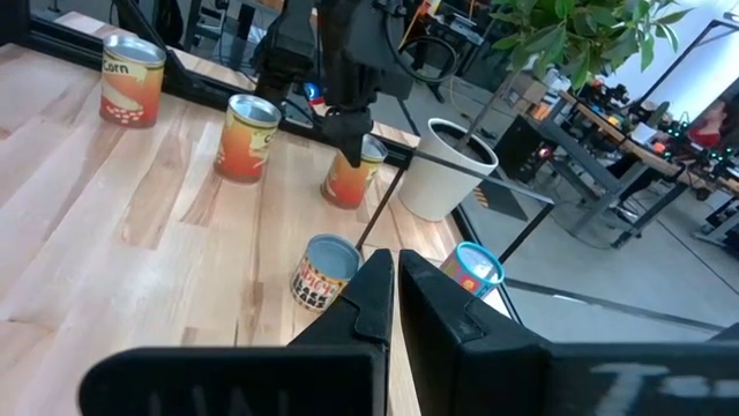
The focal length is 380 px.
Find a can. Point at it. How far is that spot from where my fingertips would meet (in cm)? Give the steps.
Where the fingertips would meet: at (402, 268), depth ≈ 10.9 cm
Can: at (134, 58), depth ≈ 45.4 cm
Forward = object depth - fingertip depth = 45.4 - 10.9 = 34.5 cm
Right of the fingertips ≈ -29.3 cm
Down from the fingertips ≈ -19.7 cm
Straight-line distance = √(forward² + right² + down²) = √(34.5² + (-29.3)² + (-19.7)²) = 49.4 cm
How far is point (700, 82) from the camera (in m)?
3.522
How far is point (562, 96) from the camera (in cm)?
345.3
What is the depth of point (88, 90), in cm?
52.2
